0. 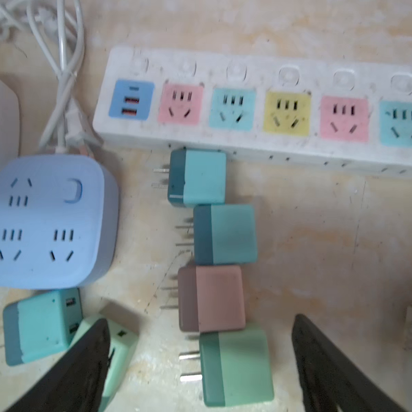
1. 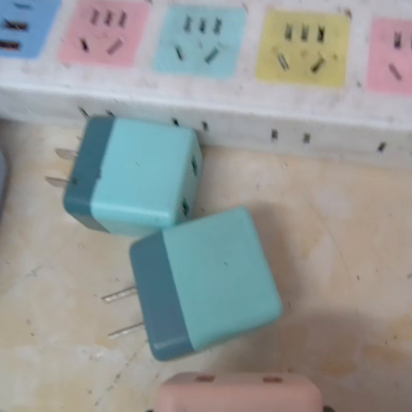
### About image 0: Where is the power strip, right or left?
right

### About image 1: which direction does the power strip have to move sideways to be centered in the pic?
left

